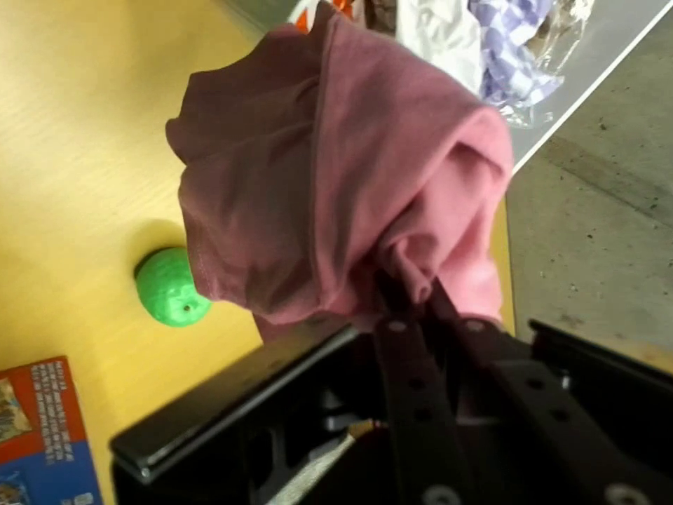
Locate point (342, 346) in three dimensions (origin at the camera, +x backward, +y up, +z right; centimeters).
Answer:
(-11.9, -2.2, 0.1)

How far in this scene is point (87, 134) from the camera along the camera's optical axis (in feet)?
1.40

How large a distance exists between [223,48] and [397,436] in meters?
0.43

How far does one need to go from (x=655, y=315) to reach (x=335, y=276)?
727 mm

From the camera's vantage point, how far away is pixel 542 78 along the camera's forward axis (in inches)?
16.97

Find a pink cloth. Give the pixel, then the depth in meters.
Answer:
[322,175], 0.150 meters

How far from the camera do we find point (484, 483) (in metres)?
0.08

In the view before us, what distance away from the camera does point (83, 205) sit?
1.507ft

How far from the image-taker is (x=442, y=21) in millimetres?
354

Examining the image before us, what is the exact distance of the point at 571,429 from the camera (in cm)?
8.5

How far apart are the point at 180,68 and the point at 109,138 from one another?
8.6 cm

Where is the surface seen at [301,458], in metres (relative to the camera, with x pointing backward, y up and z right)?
(-0.114, -0.046, -0.008)

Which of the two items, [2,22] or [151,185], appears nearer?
[2,22]

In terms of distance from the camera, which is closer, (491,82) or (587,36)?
(491,82)

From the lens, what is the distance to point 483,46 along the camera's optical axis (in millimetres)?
398

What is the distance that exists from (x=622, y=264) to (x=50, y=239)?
2.316 ft

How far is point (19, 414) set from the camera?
18.85 inches

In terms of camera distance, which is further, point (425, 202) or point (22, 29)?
point (22, 29)
